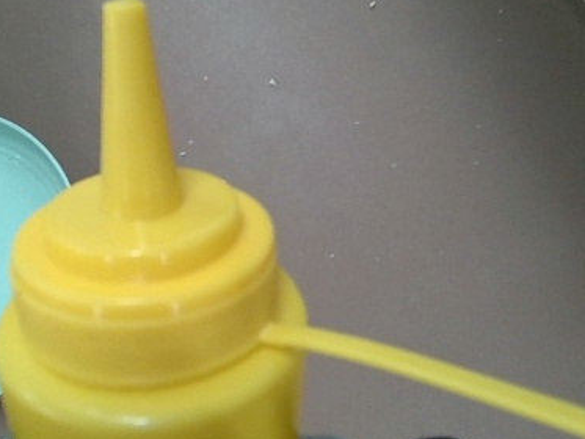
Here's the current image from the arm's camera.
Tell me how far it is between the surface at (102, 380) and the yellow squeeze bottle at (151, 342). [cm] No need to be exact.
1 cm

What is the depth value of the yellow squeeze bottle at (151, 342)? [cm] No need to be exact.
8 cm

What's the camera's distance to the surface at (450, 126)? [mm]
406 mm

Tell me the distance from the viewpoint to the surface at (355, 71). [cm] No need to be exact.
41 cm

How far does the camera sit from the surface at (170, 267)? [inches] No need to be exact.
3 in

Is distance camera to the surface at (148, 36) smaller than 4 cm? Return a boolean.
false

